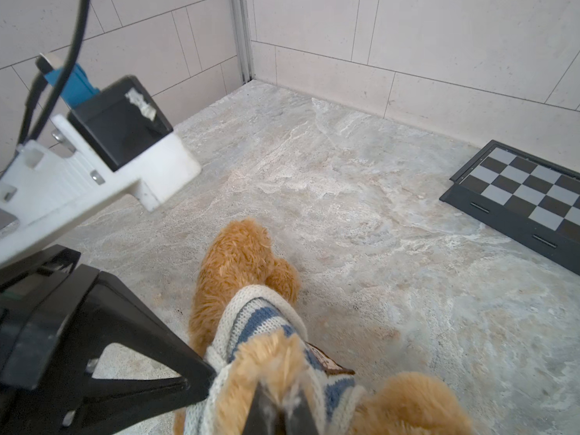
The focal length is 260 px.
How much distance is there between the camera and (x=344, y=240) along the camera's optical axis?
1.217ft

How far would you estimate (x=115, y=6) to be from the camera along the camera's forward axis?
492 millimetres

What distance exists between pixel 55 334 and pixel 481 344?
354mm

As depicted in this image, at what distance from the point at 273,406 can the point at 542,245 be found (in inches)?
16.38

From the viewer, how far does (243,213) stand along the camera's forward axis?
0.410 m

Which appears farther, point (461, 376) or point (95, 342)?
point (461, 376)

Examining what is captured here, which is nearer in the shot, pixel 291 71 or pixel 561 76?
pixel 561 76

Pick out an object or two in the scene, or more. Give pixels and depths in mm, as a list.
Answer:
- sweater (256,320): 151 mm
- teddy bear (237,259): 210 mm

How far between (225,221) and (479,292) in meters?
0.341

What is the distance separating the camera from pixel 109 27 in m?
0.494

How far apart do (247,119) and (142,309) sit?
1.754 feet

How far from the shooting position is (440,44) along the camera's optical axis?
0.486 m

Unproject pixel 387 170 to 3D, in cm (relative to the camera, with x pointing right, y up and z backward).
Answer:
(16.4, 7.2, -46.6)

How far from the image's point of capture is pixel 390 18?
0.509m

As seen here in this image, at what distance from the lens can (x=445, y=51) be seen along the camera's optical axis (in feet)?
1.595

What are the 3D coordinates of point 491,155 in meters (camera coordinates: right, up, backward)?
(0.301, 0.085, -0.421)

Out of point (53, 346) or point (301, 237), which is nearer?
point (53, 346)

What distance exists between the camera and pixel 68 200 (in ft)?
0.320
